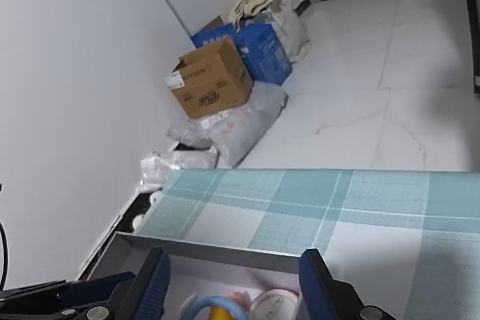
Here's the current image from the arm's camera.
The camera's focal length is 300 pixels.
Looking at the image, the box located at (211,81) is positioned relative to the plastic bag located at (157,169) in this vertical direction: up.
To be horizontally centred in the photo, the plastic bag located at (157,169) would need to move right.
